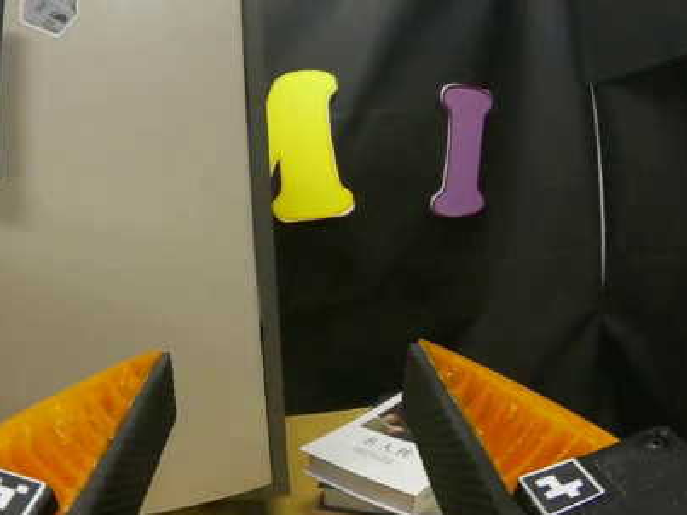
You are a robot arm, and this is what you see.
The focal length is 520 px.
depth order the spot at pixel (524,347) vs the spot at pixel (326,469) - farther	the spot at pixel (524,347)
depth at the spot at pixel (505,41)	987 millimeters
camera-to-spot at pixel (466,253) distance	1057 millimeters
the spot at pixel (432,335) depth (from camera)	1085 millimeters
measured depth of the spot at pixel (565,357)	1165 millimeters
